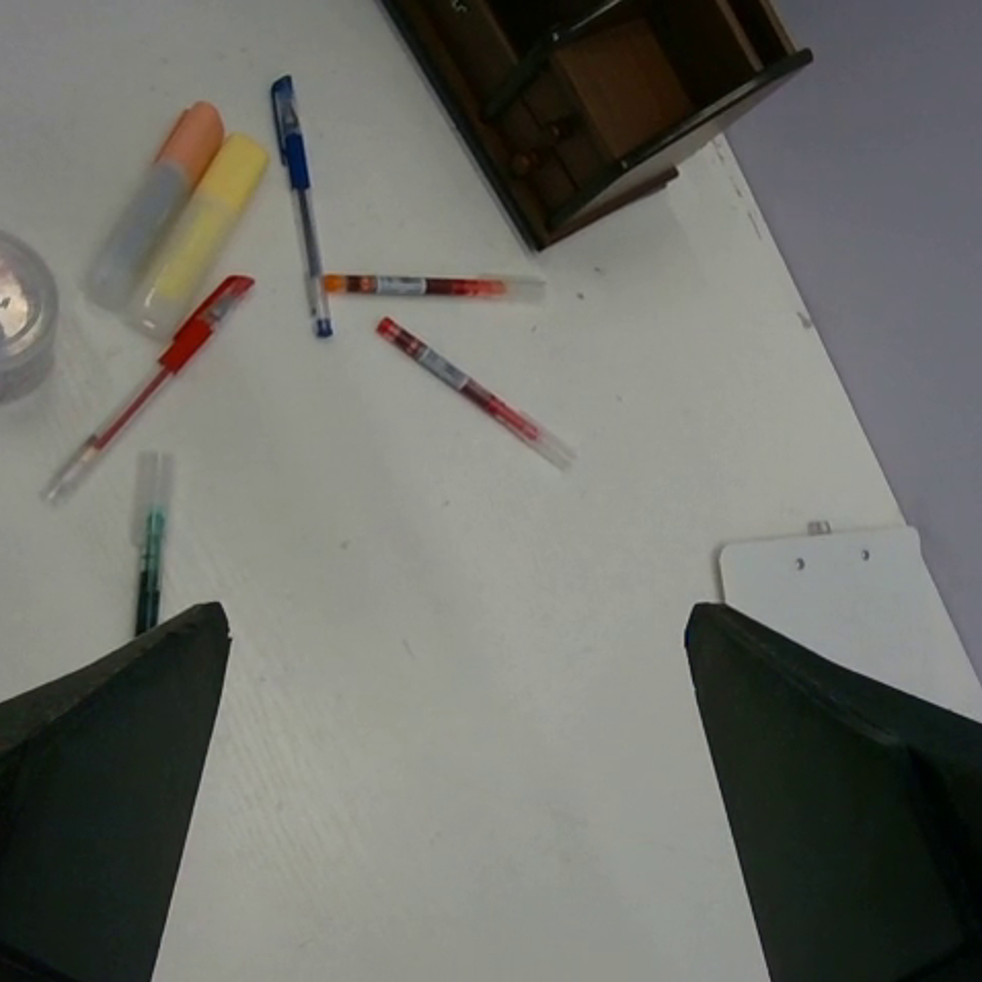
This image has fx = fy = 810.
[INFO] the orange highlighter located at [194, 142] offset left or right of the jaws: Left 13.0cm
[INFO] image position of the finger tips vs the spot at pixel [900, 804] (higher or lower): Higher
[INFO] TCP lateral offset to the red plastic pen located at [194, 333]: Left 12.8cm
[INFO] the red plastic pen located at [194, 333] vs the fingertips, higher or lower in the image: Higher
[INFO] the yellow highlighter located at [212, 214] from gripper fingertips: 32.4cm
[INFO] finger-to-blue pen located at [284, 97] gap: 39.0cm
